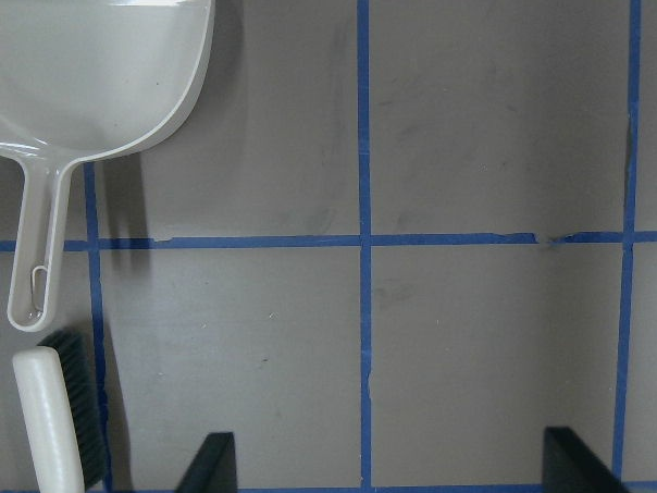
> Which way and how far, horizontally and vertically, to line the fingers up with the handle at [47, 183] in metres?
Roughly 0.242 metres to the left and 0.093 metres up.
> Should the arm shift up or down, in the image from its camera, to be aimed at the white dustpan?
Looks like up.
> How far ahead along the tool axis is the white dustpan from the TCP in metres?
Approx. 0.292 metres.
